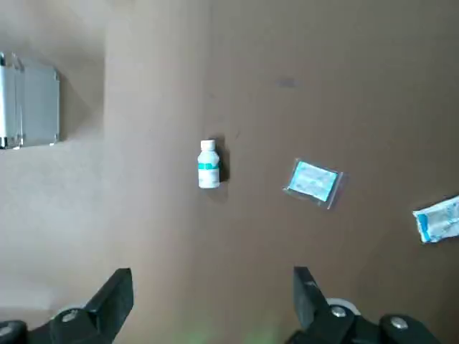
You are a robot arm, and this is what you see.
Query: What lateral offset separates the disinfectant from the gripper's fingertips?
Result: Looks like 3.9 centimetres to the left.
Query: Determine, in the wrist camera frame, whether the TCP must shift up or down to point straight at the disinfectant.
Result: I'd say up.
